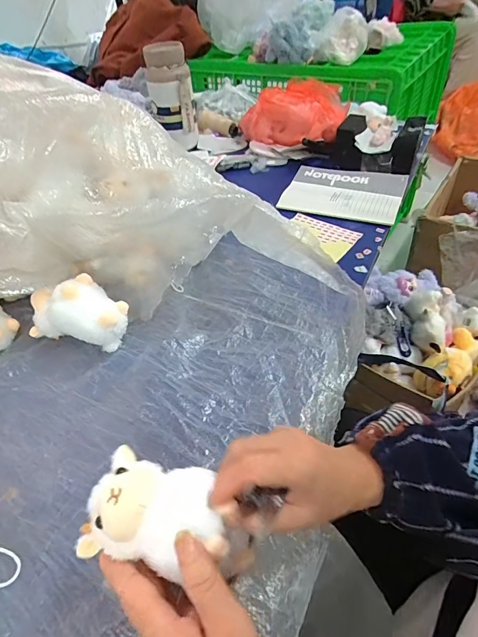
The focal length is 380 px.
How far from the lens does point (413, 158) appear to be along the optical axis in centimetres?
74.4

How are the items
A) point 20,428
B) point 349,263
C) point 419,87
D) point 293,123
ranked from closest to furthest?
1. point 20,428
2. point 349,263
3. point 293,123
4. point 419,87

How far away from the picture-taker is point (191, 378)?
42.6 centimetres

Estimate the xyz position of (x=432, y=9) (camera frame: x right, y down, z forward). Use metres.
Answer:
(1.065, -1.705, 2.100)

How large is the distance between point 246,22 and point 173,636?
1.260m

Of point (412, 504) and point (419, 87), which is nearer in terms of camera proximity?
point (412, 504)

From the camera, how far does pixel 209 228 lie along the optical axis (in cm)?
43.9

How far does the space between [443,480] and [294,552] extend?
0.130 meters

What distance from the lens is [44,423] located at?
0.401 meters

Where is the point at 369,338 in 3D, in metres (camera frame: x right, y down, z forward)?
(0.275, 0.043, 0.813)

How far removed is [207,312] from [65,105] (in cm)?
27.4

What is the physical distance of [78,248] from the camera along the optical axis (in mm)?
454

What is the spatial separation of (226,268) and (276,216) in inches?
6.43

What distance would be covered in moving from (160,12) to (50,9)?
155.6 cm

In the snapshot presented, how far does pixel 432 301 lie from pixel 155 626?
76.6 cm

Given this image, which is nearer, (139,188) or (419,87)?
(139,188)

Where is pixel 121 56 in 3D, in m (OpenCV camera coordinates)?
(-0.340, -0.755, 1.090)

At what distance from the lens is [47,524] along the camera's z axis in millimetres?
329

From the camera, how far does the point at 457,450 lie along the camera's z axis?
1.014 ft

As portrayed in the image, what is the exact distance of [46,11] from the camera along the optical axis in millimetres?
2070

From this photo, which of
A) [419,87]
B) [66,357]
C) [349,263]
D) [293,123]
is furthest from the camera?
[419,87]

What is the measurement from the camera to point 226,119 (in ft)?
2.950

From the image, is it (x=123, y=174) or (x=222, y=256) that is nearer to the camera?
(x=123, y=174)
